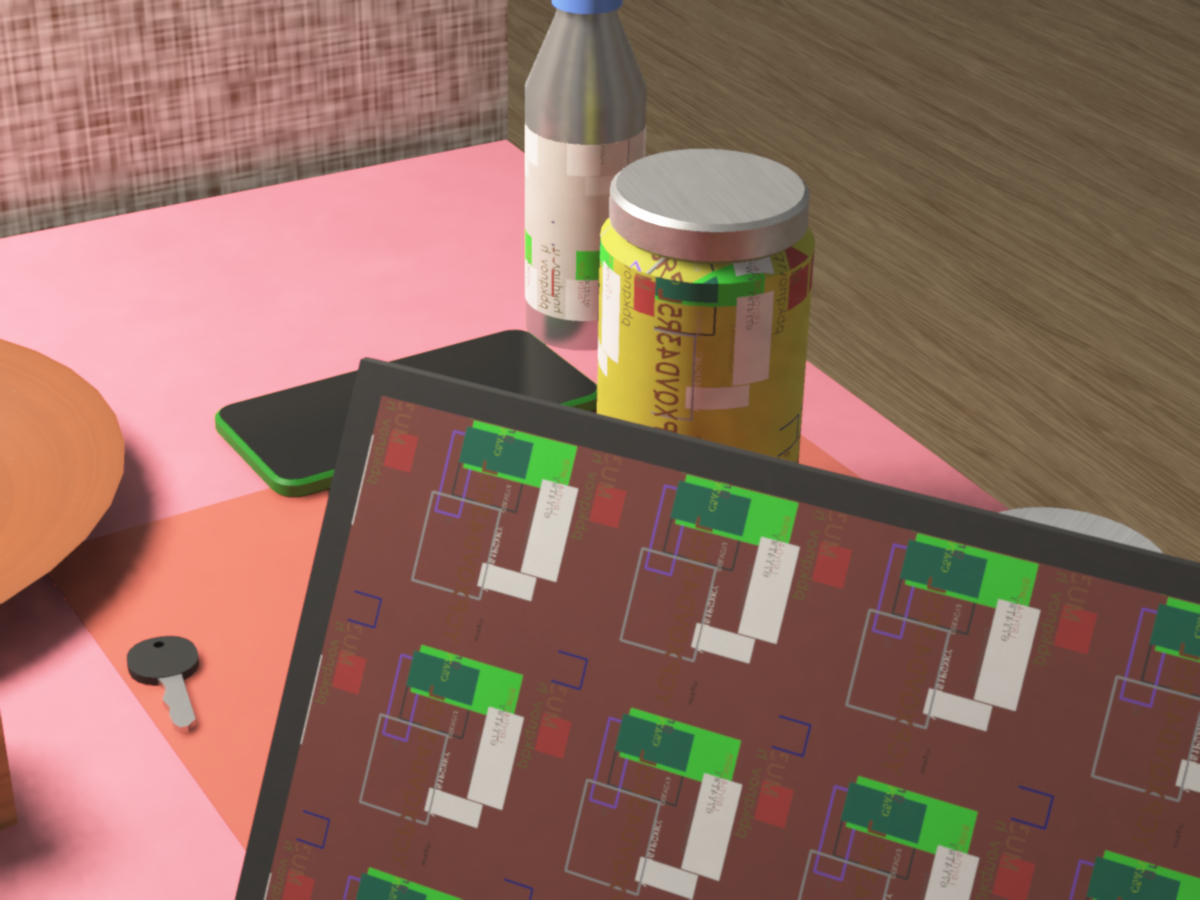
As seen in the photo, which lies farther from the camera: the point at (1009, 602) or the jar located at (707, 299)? The jar located at (707, 299)
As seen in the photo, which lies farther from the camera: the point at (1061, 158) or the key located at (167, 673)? The point at (1061, 158)
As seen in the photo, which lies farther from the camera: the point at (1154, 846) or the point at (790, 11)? The point at (790, 11)
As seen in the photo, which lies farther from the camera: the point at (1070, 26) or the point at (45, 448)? The point at (1070, 26)
